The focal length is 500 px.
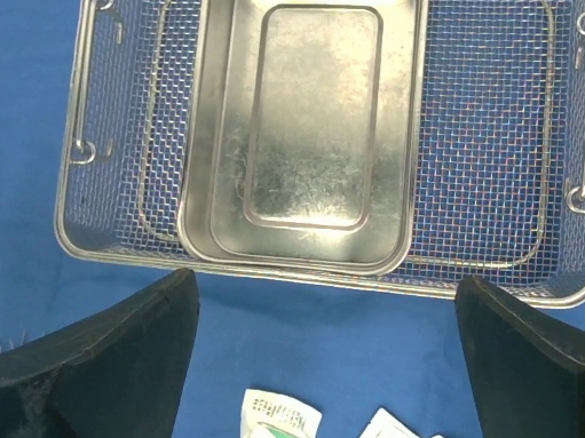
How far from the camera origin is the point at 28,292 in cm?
42.0

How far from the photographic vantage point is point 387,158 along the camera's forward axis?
0.363m

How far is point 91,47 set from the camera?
1.163 ft

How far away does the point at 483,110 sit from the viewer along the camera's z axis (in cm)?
35.4

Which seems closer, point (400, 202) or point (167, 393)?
point (167, 393)

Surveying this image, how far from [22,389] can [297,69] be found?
346 millimetres

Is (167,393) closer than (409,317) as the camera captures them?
Yes

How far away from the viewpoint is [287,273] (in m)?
0.309

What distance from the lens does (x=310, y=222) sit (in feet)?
1.214

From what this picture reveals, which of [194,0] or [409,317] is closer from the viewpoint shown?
[409,317]

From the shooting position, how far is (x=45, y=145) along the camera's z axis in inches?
16.97

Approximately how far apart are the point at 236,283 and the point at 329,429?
5.03 inches

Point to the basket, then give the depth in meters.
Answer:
(480, 117), 0.355 meters

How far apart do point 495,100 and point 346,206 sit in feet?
0.443

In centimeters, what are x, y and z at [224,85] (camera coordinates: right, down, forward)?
(-5.1, -10.4, 39.1)

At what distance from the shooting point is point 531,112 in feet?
1.138

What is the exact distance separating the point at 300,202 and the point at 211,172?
7.2cm

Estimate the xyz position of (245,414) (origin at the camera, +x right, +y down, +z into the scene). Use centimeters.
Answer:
(-3.4, 14.5, 36.9)
